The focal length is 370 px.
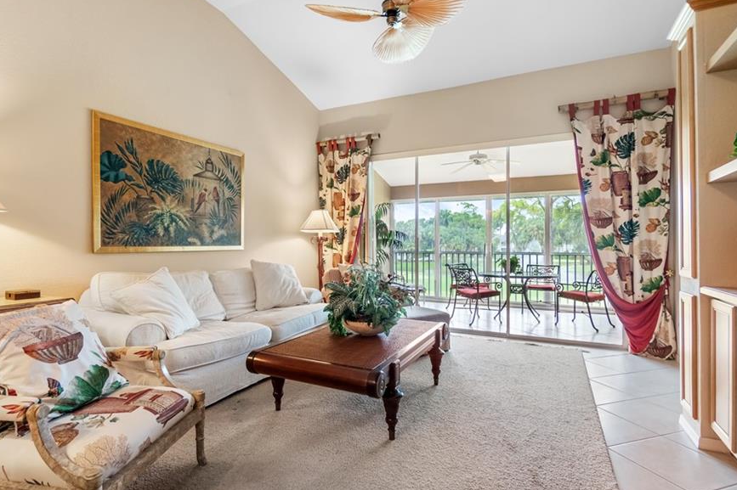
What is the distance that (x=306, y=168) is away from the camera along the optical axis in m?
5.20

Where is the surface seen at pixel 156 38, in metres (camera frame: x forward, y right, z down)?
(3.28, -1.89, -1.84)

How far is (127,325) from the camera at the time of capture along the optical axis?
225 centimetres

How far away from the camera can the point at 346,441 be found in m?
2.07

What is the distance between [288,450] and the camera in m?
1.97

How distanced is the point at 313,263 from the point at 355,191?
3.95 feet

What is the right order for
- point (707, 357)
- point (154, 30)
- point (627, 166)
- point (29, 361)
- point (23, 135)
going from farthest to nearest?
point (627, 166) → point (154, 30) → point (23, 135) → point (707, 357) → point (29, 361)

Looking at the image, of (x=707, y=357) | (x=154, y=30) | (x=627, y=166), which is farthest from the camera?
(x=627, y=166)

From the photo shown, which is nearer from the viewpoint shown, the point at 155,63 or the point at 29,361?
the point at 29,361

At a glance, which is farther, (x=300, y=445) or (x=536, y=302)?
(x=536, y=302)

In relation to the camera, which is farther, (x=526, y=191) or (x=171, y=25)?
(x=526, y=191)

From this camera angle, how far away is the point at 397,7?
7.84 feet

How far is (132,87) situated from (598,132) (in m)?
4.48

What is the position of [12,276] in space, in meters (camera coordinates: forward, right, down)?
(2.38, -2.37, 0.21)

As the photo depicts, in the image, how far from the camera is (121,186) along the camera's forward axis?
9.84ft

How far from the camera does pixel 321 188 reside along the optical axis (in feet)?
17.8

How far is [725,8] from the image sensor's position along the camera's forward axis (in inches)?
79.8

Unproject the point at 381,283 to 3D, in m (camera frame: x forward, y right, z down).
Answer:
(2.61, 0.09, 0.27)

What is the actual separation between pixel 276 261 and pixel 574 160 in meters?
3.75

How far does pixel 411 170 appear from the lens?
5203mm

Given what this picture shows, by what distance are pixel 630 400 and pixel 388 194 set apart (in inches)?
147

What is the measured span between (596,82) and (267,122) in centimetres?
370

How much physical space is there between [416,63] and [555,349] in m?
3.51
